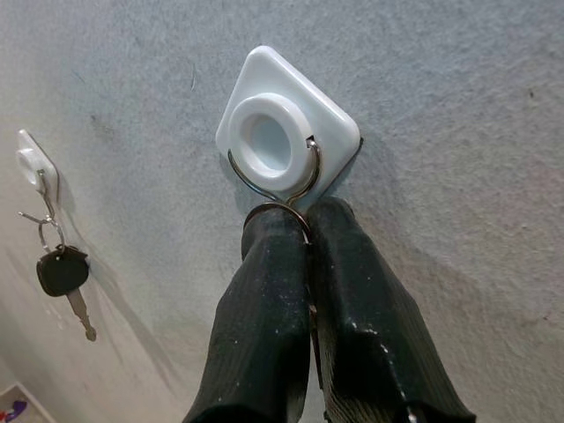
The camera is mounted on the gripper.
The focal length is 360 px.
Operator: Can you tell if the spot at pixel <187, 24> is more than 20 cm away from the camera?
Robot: No.
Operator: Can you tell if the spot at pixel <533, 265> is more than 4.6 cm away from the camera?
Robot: Yes.
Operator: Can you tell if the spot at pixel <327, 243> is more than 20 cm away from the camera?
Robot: No.
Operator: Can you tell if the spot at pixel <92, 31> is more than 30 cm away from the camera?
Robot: No.
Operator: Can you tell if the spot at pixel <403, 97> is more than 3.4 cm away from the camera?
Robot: Yes.
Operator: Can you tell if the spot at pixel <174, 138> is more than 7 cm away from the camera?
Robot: Yes.
